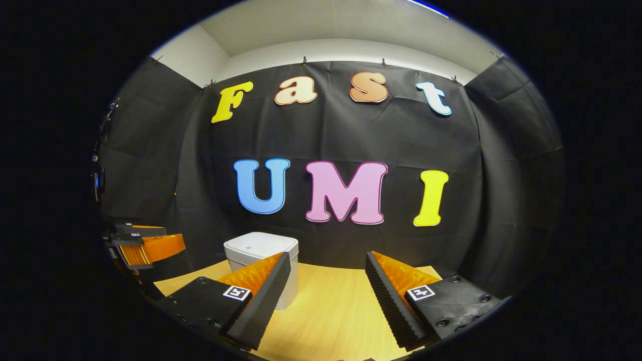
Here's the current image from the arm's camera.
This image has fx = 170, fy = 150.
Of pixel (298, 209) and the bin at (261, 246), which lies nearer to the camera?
The bin at (261, 246) is in front.

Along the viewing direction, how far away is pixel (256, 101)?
That's 73.0 centimeters.

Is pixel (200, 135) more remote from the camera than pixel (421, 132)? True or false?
True

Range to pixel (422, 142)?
It's roughly 64.0 centimeters from the lens.

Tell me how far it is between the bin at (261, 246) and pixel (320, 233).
The distance is about 36.5 centimeters.

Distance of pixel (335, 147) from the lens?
That's 70.3 centimeters.

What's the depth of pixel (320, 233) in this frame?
About 74.7 centimeters.

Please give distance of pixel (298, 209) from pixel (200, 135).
It's about 80.1 centimeters.

